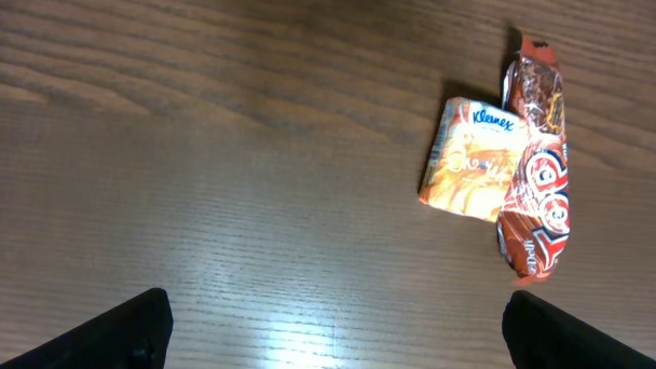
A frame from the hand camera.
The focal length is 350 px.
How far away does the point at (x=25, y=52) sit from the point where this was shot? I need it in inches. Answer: Approximately 8.5 inches
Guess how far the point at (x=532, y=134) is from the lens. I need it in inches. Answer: Approximately 9.1 inches
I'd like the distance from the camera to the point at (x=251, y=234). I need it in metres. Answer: Approximately 0.245 metres
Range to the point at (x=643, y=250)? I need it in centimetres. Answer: Approximately 28.4 centimetres
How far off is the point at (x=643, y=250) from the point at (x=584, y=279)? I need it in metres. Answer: Approximately 0.058 metres
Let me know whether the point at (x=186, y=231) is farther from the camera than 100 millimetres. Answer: Yes
